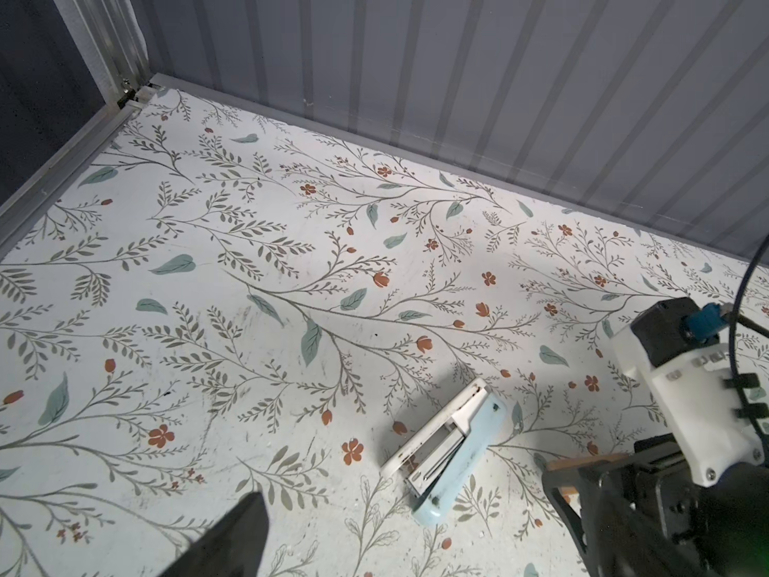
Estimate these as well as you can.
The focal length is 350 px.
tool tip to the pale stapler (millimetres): 166
